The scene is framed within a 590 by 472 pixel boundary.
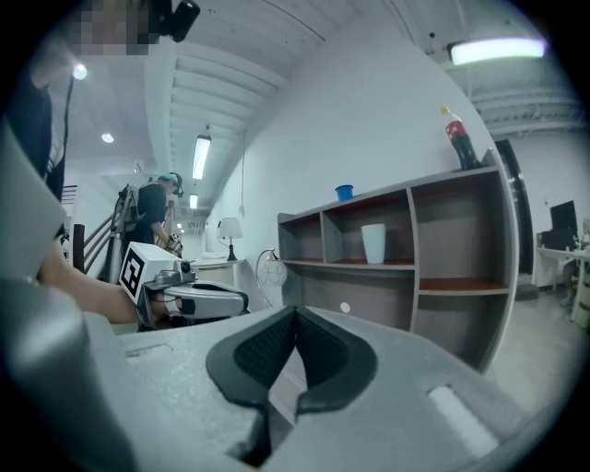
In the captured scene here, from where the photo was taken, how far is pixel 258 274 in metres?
0.588

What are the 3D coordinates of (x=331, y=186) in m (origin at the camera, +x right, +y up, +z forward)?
(0.179, 0.246, 0.669)

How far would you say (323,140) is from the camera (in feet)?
2.277

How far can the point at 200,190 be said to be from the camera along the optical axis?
10.827 ft

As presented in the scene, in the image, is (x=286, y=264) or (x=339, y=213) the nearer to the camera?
(x=339, y=213)

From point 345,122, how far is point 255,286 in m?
1.509

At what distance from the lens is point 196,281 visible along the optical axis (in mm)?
200

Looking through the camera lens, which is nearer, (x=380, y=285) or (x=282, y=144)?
(x=380, y=285)

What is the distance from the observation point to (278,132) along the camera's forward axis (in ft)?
3.468

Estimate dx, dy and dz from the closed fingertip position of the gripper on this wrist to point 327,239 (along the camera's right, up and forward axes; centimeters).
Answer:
(13.1, 3.8, 42.9)

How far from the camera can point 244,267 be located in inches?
61.87

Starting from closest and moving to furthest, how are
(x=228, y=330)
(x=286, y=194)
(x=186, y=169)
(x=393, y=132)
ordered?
(x=228, y=330) < (x=393, y=132) < (x=286, y=194) < (x=186, y=169)

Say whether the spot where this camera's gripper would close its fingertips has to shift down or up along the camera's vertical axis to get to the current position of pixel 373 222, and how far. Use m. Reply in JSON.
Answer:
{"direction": "up", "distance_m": 0.103}

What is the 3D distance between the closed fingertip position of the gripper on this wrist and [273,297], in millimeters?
1116

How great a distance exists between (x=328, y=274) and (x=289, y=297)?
27.9 cm

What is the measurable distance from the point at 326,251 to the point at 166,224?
12.956ft

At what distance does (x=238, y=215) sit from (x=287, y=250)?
49.60 inches

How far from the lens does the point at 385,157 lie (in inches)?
17.74

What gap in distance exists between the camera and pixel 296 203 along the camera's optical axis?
0.880m

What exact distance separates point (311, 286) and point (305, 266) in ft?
0.372

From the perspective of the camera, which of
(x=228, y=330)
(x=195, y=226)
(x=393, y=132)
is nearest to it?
(x=228, y=330)

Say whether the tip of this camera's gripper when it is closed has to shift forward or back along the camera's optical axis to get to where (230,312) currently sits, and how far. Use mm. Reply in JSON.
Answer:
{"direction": "forward", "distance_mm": 39}

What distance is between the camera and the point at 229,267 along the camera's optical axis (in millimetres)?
1104

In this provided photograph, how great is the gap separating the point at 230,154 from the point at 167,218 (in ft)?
7.648

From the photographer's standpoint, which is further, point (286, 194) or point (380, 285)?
point (286, 194)

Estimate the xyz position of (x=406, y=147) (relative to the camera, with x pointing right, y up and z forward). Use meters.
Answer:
(0.408, 0.325, 0.384)

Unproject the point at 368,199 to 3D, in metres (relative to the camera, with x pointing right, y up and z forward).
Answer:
(0.230, 0.114, 0.406)
